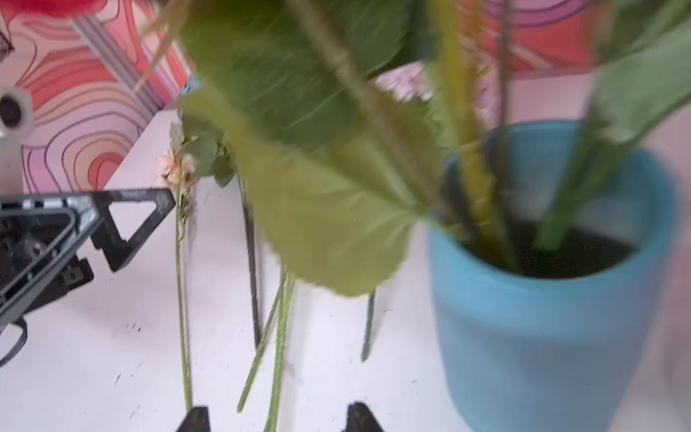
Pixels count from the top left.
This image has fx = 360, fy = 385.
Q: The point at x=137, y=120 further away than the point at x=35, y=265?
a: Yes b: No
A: a
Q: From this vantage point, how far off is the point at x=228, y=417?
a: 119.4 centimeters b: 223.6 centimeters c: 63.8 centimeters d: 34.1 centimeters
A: d
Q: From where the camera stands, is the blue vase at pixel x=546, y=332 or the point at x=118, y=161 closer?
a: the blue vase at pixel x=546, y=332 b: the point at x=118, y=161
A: a
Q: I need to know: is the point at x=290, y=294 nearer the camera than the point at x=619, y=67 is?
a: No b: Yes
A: a
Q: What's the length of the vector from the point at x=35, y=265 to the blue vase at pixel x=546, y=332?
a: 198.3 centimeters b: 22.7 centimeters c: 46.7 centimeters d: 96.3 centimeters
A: b
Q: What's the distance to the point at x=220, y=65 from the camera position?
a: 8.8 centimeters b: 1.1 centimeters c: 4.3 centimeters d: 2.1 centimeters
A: a
